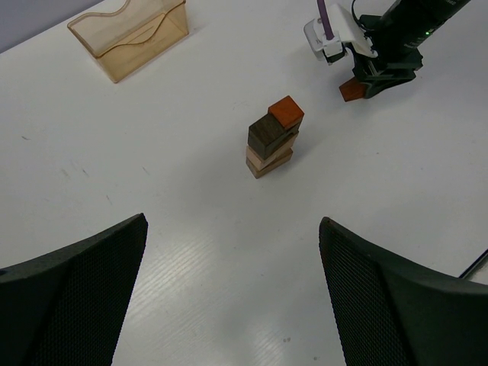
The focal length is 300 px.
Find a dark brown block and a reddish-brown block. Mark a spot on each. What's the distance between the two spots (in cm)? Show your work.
Dark brown block: pixel (266, 135), depth ≈ 32.1 cm
Reddish-brown block: pixel (287, 113), depth ≈ 33.0 cm
Gap in the image plane ≈ 3.5 cm
Depth gap = 33.0 - 32.1 = 0.9 cm
Total distance = √(gap in the image plane² + depth gap²) = √(3.5² + 0.9²) = 3.6 cm
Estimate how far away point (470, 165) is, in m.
0.444
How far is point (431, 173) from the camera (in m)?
0.439
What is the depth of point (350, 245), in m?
0.103
